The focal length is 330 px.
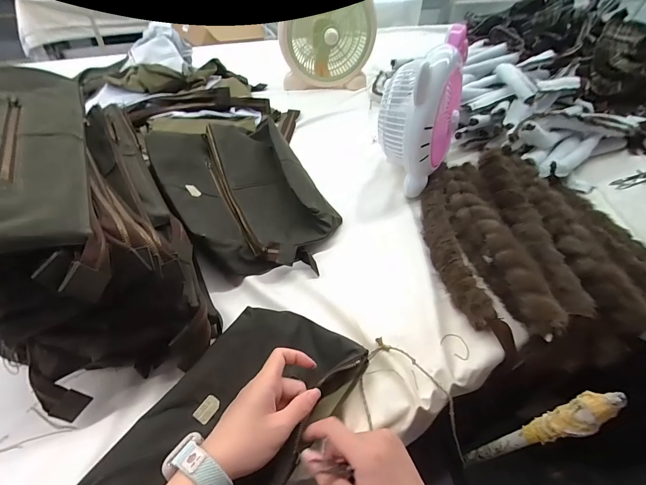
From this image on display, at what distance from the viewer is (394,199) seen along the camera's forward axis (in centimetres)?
67.8

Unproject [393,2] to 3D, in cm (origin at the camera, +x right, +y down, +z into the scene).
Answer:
(30.2, -102.5, 140.3)

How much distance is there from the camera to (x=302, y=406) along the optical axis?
1.150 feet

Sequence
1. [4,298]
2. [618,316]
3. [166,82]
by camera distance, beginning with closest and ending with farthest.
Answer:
[4,298] → [618,316] → [166,82]

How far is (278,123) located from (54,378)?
681mm

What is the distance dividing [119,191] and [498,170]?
2.199 ft

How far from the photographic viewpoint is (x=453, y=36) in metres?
0.615

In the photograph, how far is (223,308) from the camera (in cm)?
47.5

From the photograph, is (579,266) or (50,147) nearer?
(50,147)

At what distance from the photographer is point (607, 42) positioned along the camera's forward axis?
1117mm

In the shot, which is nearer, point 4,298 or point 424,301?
point 4,298

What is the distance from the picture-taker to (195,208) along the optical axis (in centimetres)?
50.7

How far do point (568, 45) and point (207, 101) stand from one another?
4.686 feet

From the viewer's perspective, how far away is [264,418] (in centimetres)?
32.8

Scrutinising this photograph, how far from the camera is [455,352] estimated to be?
1.517 ft

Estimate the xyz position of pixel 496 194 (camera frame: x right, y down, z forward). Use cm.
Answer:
(34.1, -9.4, 64.5)

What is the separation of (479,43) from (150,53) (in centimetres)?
118.3

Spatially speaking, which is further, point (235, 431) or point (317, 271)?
point (317, 271)

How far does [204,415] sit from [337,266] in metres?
0.286

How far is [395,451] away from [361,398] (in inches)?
3.48

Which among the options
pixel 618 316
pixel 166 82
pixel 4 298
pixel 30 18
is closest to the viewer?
pixel 4 298

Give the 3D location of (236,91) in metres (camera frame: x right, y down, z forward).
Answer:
(-0.199, -0.348, 0.756)

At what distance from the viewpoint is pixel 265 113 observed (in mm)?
801
